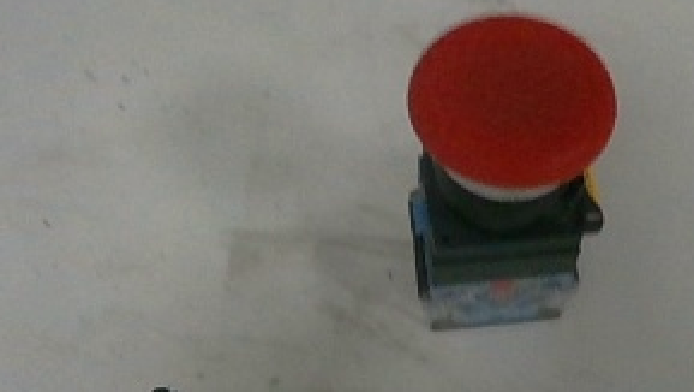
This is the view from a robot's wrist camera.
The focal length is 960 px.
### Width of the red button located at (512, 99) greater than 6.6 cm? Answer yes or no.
No

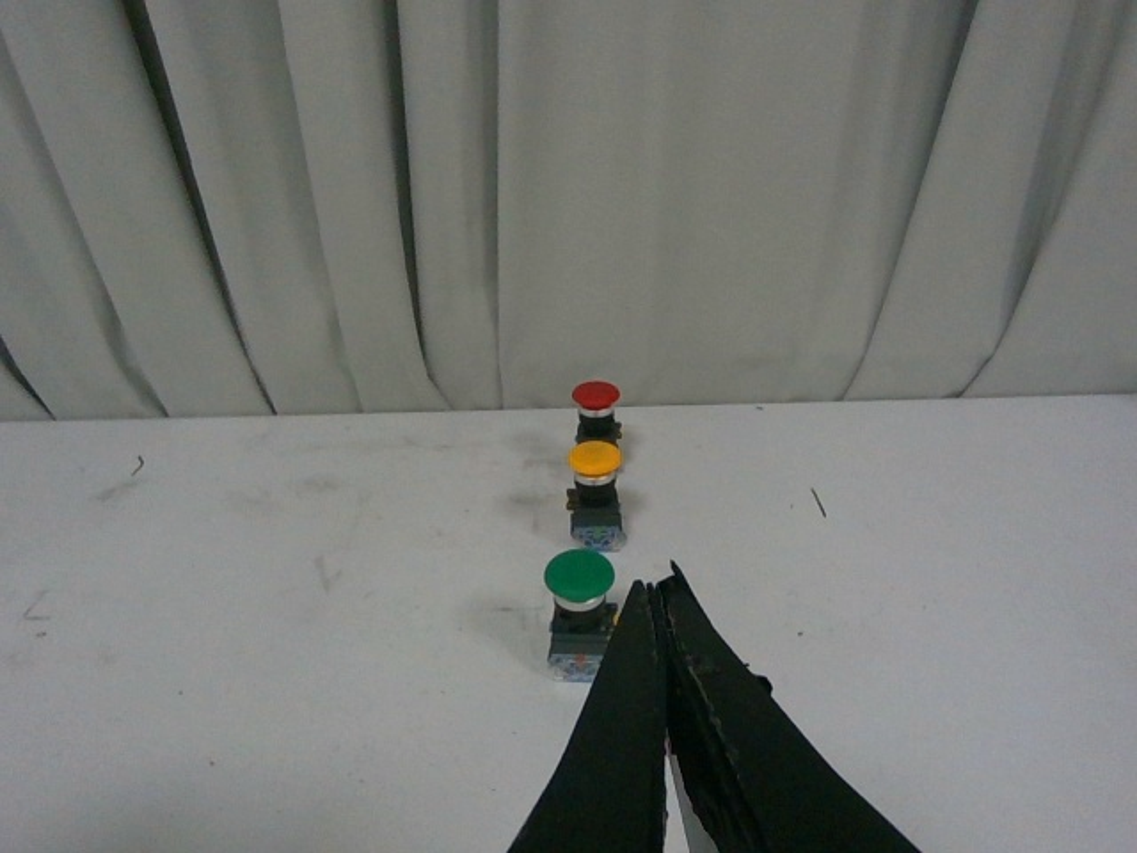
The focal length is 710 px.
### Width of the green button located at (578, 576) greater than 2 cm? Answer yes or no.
Yes

